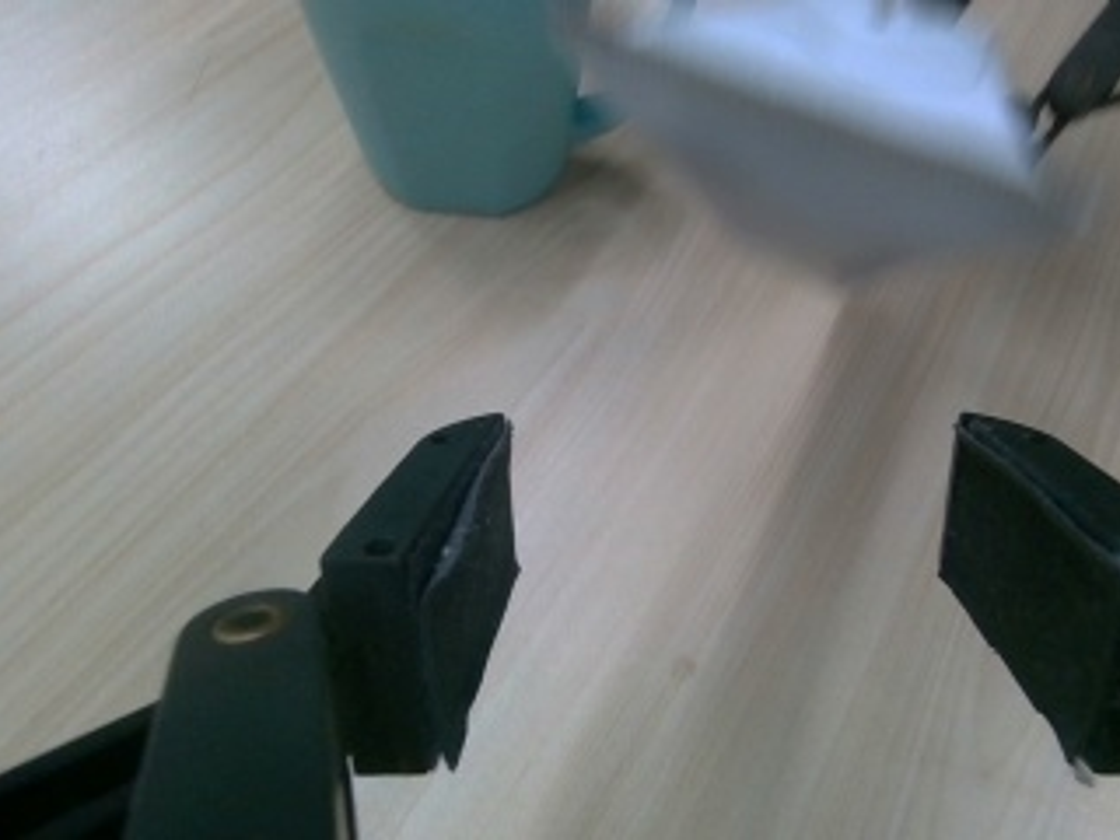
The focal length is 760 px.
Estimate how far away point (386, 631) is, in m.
0.069
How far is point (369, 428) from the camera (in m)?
0.223
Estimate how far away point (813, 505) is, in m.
0.229
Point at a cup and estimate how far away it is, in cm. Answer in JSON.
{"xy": [442, 92], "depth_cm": 21.4}
